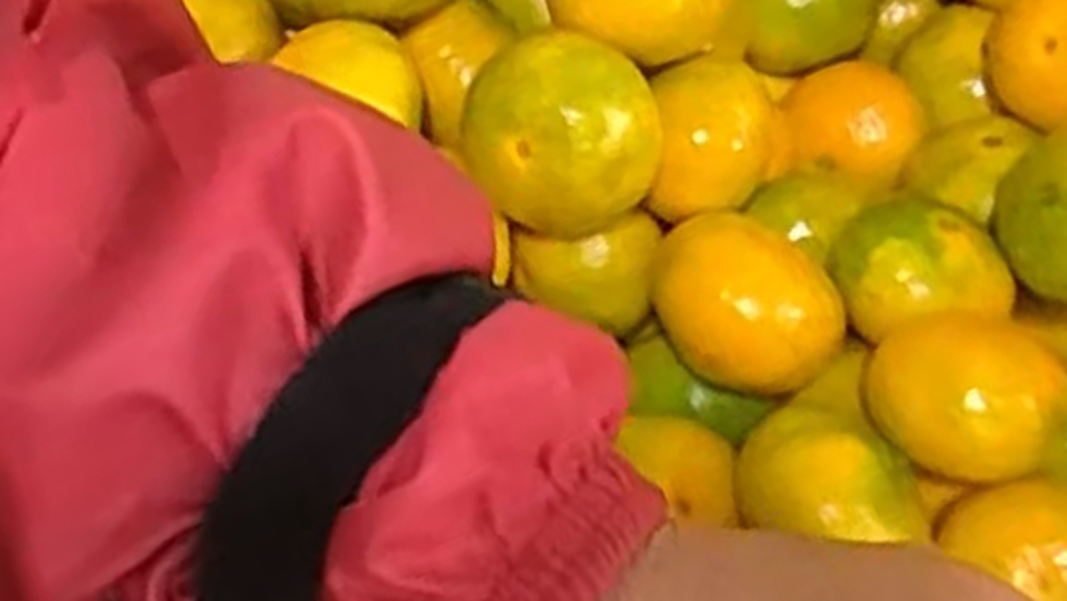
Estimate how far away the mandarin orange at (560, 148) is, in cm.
51.0
